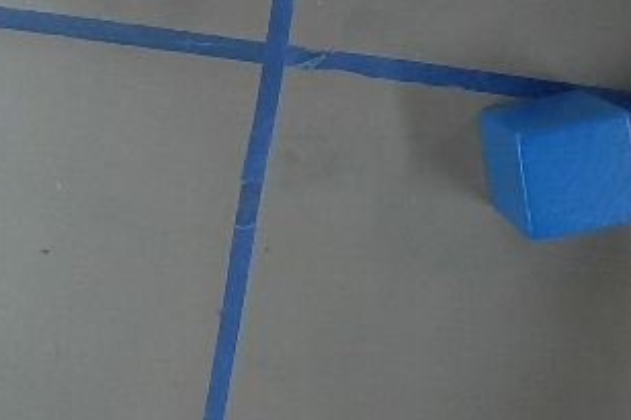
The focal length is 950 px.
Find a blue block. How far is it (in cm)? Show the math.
Pixel: (560, 152)
Edge pixels: (550, 98), (573, 233)
Apparent size = √((573 - 550)² + (233 - 98)²) = 137 px
Physical size ≈ 6.2 cm
Distance = focal length · physical size / apparent size = 950 · 6.2 / 137 = 43.0 cm
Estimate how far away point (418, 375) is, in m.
0.474
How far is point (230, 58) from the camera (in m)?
0.439
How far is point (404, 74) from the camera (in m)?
0.442
